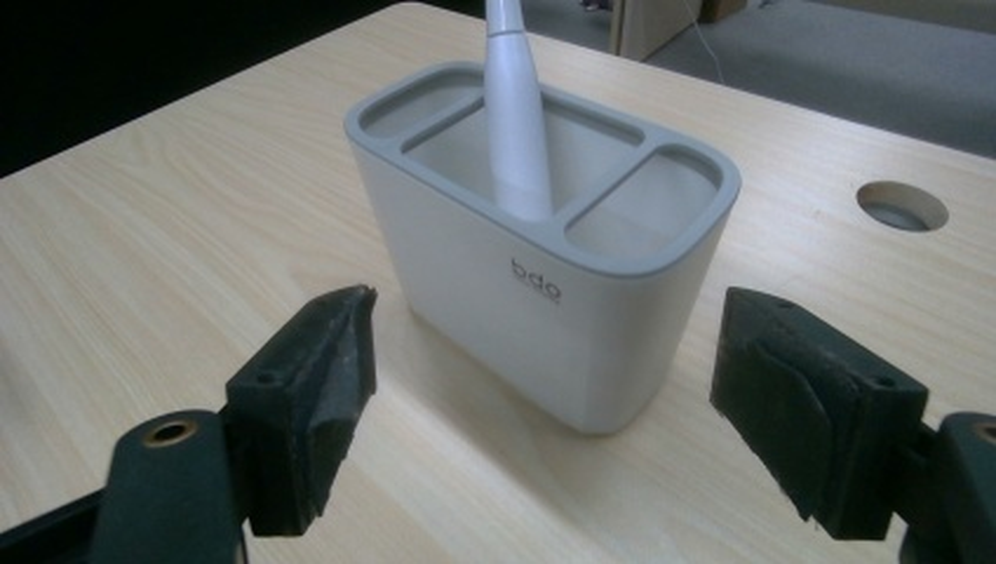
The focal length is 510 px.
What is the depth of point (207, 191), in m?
0.366
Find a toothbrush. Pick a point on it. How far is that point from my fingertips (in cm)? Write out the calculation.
Where the fingertips would meet: pixel (537, 311), depth ≈ 11.2 cm
Toothbrush: pixel (513, 102), depth ≈ 19.9 cm
Ahead = object depth − fingertip depth = 19.9 − 11.2 = 8.7 cm
Right of the fingertips ≈ -0.3 cm
Down from the fingertips ≈ -7.6 cm
Total distance = √(ahead² + right² + down²) = √(8.7² + (-0.3)² + (-7.6)²) = 11.6 cm
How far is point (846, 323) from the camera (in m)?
0.262
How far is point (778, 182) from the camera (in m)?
0.337
